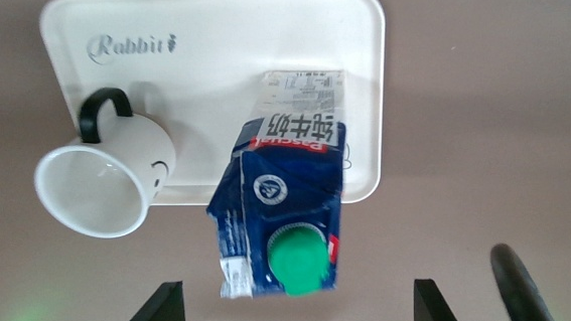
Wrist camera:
1. Fingertips to the tray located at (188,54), what's the distance?
The distance from the fingertips to the tray is 26.7 centimetres.
2. Are my finger tips less than 50 centimetres off from the cup? (Y/N)
Y
